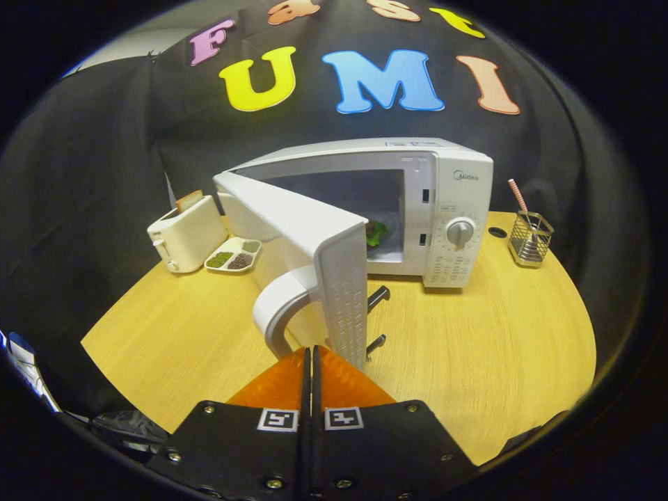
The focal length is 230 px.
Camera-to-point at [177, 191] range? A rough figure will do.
~88cm
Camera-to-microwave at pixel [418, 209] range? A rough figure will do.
~31cm
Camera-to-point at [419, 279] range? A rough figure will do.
~38cm
